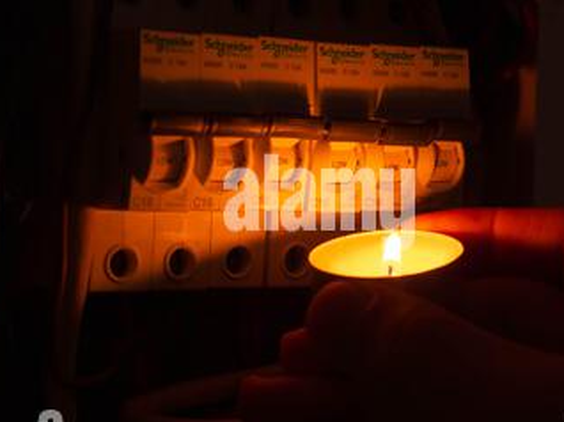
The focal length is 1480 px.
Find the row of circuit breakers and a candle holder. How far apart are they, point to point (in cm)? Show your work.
Row of circuit breakers: at (259, 110), depth ≈ 40.7 cm
Candle holder: at (383, 256), depth ≈ 39.2 cm
Offset across the image ≈ 5.2 cm
Depth offset = 40.7 − 39.2 = 1.5 cm
Distance = √(offset across the image² + depth offset²) = √(5.2² + 1.5²) = 5.4 cm
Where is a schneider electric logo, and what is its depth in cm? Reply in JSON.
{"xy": [169, 41], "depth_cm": 39.7}
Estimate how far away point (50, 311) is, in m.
0.412
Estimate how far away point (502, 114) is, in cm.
47.1
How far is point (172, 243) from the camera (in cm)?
41.8
